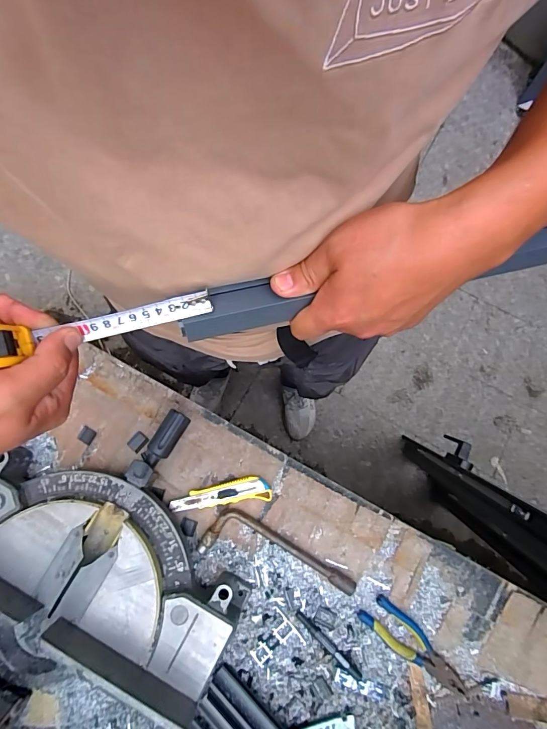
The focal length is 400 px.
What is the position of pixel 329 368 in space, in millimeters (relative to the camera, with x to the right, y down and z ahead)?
(102, 8, 729)

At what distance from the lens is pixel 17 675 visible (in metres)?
0.530

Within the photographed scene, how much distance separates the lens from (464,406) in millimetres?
1406

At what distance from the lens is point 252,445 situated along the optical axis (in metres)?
0.699

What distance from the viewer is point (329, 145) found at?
0.731 feet

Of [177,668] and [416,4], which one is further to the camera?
[177,668]

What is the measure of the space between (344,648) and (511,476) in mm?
1010

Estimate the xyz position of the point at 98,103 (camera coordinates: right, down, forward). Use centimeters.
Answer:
(-8.9, -13.2, 20.4)

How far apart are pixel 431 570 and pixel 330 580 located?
0.552 feet

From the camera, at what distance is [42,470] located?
0.683 metres

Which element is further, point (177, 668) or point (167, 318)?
point (177, 668)

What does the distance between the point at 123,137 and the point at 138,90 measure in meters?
0.027

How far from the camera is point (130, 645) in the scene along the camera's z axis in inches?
22.28

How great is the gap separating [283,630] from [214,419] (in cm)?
35.7

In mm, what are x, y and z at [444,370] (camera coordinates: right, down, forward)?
(617, 23, 1448)

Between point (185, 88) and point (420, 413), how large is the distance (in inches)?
53.91

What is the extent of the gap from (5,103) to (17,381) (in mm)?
153

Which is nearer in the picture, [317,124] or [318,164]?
[317,124]

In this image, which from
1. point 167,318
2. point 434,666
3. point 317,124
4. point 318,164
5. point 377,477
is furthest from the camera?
point 377,477

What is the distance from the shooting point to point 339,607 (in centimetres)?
65.5

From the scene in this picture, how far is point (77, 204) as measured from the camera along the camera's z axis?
0.246 m

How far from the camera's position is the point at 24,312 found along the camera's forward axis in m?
0.289

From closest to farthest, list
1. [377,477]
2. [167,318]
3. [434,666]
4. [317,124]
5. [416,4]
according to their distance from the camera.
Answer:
1. [416,4]
2. [317,124]
3. [167,318]
4. [434,666]
5. [377,477]
